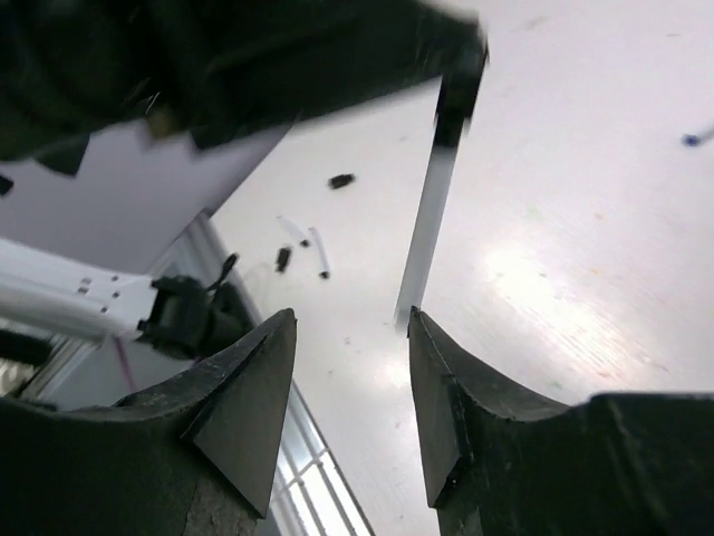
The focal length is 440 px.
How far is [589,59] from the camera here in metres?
0.49

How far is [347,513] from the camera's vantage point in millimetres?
422

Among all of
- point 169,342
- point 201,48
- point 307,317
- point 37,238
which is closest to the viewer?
point 201,48

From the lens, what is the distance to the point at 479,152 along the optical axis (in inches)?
20.31

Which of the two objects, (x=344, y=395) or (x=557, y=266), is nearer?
(x=557, y=266)

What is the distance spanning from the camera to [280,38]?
0.13 meters

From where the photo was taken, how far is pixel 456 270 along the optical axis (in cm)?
46.9

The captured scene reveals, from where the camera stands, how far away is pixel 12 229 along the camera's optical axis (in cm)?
64.0

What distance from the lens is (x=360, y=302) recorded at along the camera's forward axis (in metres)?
0.52

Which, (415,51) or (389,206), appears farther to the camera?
(389,206)

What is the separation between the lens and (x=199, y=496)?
0.07m

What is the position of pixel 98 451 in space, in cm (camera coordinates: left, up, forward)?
(2.9, -2.0, 4.7)

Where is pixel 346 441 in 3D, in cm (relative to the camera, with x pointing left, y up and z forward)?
(2.0, -18.3, 45.5)

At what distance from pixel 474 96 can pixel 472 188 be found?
1.216 ft

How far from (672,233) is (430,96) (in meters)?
0.35

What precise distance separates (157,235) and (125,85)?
0.70 metres

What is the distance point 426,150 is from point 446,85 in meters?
0.43
